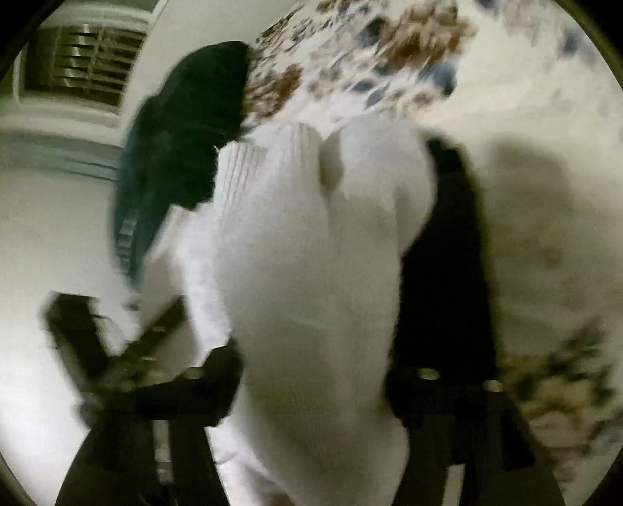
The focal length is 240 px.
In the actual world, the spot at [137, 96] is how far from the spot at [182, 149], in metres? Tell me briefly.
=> About 1.029 meters, straight-line.
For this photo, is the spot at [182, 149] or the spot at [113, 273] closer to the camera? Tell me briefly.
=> The spot at [182, 149] is closer.
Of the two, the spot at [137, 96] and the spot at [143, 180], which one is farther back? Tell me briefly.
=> The spot at [137, 96], I'd say.
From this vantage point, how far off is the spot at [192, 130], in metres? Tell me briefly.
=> About 0.410 meters.
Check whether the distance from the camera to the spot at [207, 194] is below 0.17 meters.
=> nope
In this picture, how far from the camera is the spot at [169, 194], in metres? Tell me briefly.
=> Maybe 0.384 meters.
